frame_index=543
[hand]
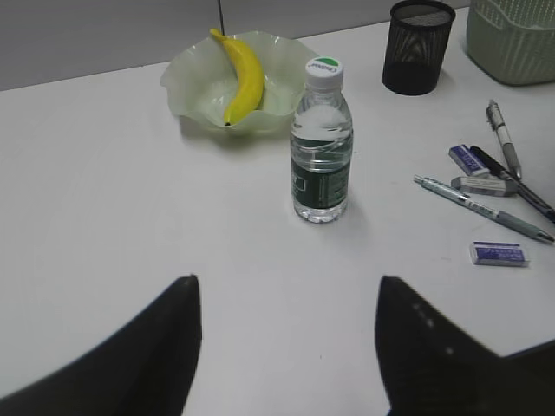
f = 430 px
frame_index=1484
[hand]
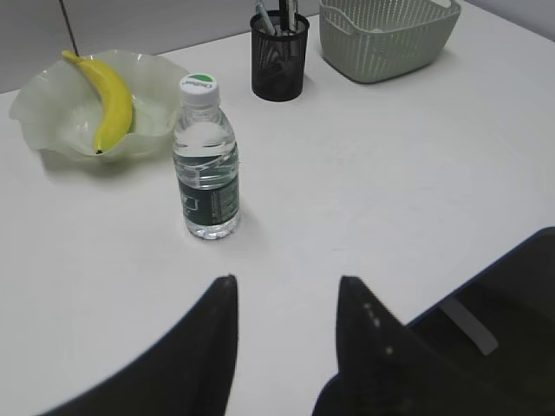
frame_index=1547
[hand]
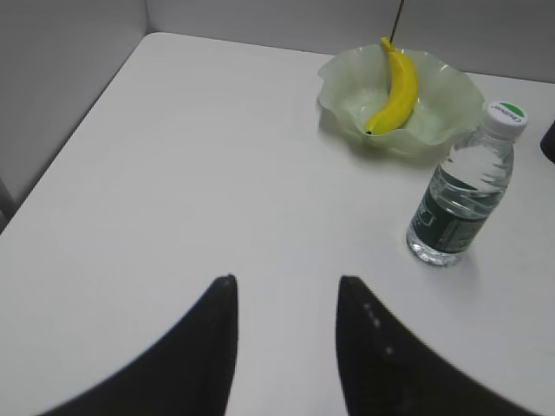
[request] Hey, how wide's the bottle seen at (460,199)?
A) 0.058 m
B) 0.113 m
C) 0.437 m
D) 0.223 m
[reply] A
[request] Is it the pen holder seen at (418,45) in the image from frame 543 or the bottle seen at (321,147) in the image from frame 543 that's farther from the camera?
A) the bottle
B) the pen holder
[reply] B
